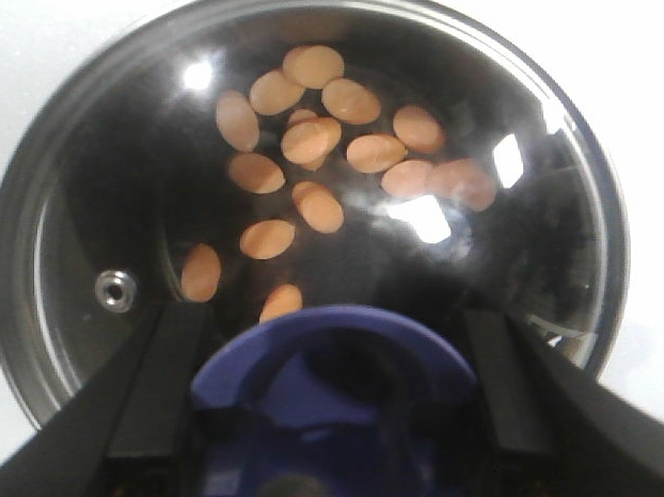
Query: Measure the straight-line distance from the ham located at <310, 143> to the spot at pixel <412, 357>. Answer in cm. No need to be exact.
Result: That's roughly 14 centimeters.
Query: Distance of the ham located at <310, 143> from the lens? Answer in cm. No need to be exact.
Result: Roughly 22 centimeters from the viewpoint.
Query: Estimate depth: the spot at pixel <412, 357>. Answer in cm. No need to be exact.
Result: 9 centimeters.
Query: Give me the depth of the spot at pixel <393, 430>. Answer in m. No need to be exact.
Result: It's roughly 0.10 meters from the lens.
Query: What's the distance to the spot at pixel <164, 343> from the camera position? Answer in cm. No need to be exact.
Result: Estimated at 10 centimeters.
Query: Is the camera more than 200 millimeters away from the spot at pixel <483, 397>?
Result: nope
